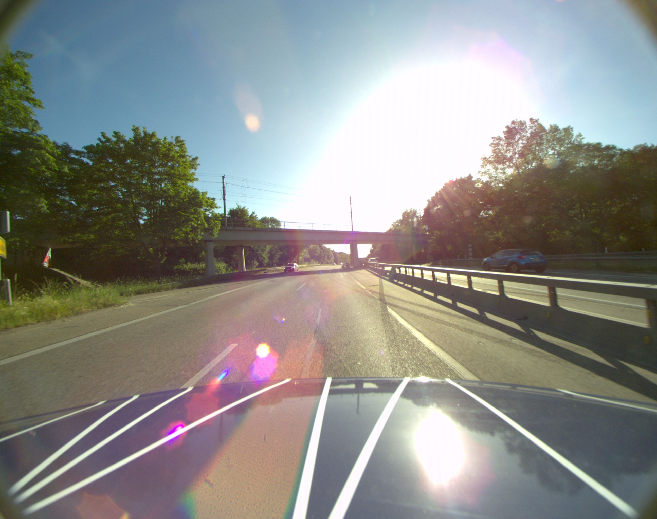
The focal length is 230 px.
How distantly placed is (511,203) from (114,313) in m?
48.1

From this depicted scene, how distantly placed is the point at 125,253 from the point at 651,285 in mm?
45274

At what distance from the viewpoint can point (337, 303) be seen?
8993mm

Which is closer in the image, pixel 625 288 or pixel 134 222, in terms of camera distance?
pixel 625 288

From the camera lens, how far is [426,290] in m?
9.81

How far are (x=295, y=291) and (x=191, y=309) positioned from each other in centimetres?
517

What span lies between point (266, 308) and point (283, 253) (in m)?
71.3

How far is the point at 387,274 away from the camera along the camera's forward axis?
18.3m

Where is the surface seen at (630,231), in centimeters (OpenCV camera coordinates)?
(3640, -368, 2796)

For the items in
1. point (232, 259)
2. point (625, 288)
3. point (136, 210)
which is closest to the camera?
point (625, 288)

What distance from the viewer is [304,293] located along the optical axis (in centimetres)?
1189

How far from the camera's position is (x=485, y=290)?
864 centimetres

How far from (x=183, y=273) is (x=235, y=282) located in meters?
16.2

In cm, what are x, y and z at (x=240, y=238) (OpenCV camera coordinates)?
(-1164, -302, 3019)

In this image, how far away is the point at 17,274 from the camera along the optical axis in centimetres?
1594

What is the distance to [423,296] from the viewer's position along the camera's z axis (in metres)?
9.05

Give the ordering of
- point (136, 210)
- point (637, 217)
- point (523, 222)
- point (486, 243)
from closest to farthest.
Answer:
point (136, 210)
point (637, 217)
point (523, 222)
point (486, 243)

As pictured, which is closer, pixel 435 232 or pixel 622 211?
pixel 622 211

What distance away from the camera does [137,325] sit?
6.51 m

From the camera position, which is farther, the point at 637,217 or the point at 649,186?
the point at 637,217

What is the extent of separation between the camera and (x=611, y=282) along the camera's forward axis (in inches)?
384

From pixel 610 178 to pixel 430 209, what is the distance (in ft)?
80.4

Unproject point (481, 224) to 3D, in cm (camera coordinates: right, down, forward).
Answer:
(2681, -661, 4080)
